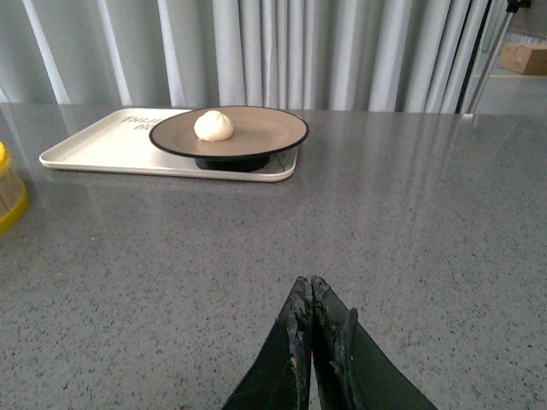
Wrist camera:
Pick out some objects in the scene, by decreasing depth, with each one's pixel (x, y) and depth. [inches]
- white curtain: [414, 55], 27.1 in
- white rectangular tray: [119, 142], 22.5 in
- brown round plate: [259, 131], 21.5 in
- yellow tape roll: [14, 196], 14.8 in

